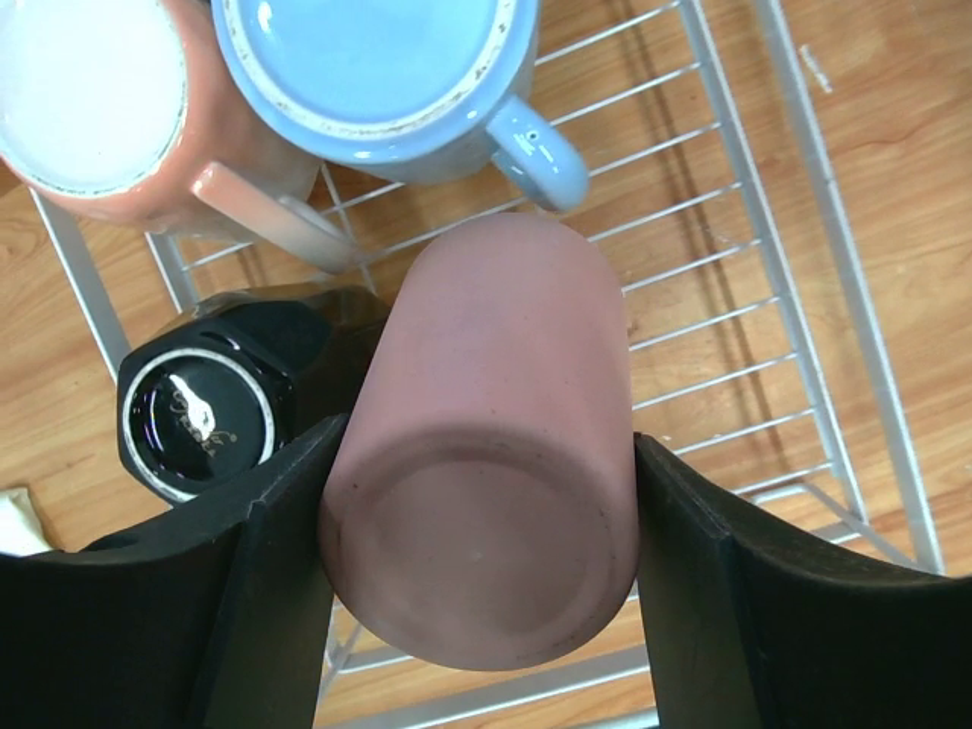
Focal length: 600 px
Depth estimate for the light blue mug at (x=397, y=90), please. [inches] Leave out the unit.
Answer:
7.0
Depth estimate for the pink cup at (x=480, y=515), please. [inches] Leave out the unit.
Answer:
4.1
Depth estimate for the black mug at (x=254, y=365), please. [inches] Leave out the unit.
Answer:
6.5
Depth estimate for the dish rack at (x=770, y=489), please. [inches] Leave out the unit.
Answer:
12.3
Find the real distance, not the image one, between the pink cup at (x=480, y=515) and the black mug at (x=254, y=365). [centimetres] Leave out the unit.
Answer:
9.3
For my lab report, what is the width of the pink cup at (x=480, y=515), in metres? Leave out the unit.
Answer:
0.056
